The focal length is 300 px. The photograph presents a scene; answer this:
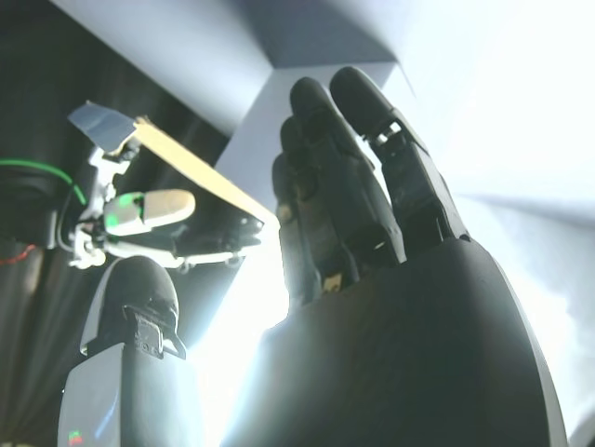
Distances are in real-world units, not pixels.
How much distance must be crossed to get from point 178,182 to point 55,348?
1.681 feet

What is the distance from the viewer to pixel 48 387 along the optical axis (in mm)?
748

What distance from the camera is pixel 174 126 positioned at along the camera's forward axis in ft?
2.595

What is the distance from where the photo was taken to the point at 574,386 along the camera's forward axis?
0.938 ft

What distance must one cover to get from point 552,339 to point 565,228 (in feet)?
0.428

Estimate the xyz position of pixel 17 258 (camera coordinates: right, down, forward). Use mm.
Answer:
(-684, 47, 680)

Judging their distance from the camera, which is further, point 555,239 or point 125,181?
point 125,181

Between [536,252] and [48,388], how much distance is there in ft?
3.520

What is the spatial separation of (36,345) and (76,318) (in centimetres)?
10.3

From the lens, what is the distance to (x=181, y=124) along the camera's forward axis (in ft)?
2.625

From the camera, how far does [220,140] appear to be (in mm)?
865

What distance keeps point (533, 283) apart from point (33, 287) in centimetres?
98.1

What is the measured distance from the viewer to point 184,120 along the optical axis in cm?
80.1

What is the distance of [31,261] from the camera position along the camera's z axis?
0.694 m

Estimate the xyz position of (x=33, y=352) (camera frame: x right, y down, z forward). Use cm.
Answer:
(-68.9, 27.7, 72.2)

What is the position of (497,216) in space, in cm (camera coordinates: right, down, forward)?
(23.6, -2.8, 40.3)

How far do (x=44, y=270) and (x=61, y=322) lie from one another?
13.7 centimetres

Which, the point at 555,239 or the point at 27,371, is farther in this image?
the point at 27,371

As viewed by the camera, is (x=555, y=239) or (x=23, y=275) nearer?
(x=555, y=239)

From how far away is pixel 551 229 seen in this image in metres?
0.360

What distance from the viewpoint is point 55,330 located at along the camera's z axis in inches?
29.08
